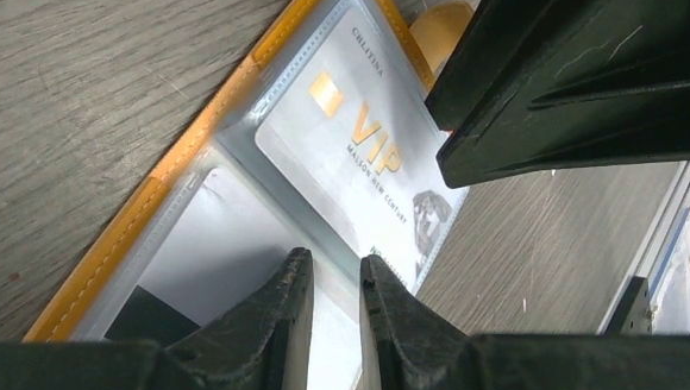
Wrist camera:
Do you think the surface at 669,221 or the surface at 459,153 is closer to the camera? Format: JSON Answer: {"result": "surface at 459,153"}
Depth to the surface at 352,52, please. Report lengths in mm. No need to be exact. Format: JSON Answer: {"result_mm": 155}
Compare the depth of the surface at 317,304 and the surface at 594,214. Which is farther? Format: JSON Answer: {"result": "surface at 594,214"}
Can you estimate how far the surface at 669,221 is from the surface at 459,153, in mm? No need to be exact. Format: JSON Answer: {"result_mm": 459}
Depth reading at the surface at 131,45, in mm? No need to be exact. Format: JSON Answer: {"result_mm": 121}
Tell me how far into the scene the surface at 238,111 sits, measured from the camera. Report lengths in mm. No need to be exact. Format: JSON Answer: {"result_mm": 135}
